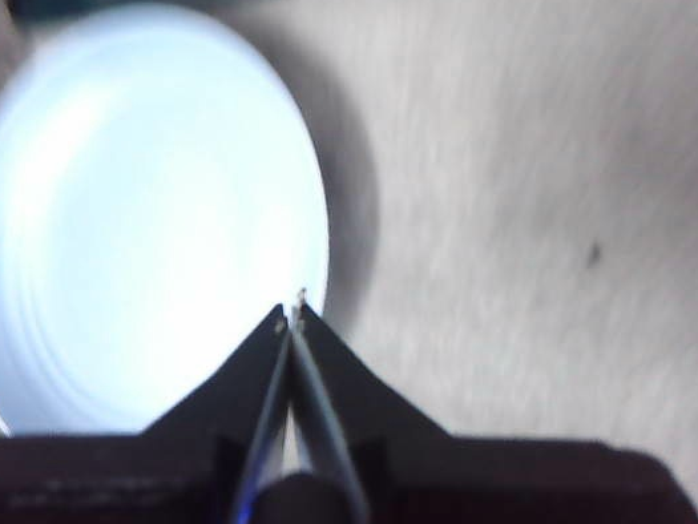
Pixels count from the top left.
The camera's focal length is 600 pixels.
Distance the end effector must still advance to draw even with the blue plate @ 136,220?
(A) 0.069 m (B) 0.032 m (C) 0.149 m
C
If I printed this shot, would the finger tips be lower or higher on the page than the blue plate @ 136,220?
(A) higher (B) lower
B
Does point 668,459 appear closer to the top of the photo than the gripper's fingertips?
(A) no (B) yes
A
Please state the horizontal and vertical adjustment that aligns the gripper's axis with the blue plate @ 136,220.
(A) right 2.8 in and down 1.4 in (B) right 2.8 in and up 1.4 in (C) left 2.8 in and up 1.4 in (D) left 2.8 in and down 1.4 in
D
